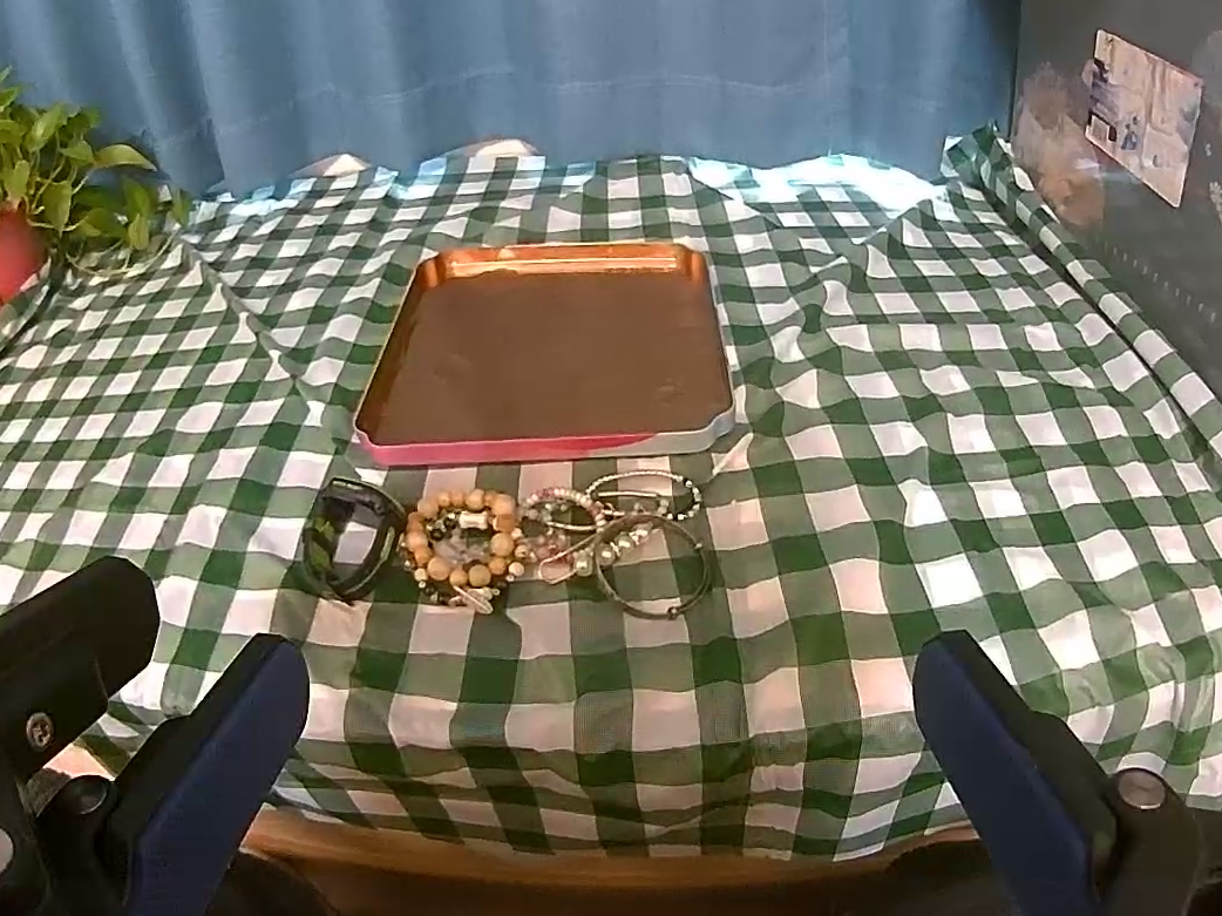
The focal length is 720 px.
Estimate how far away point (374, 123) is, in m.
0.741
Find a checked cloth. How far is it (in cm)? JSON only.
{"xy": [964, 438], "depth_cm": 43.9}
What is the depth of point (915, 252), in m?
0.628
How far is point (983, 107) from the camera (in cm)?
69.5
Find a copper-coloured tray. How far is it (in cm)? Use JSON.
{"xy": [521, 353], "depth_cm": 53.8}
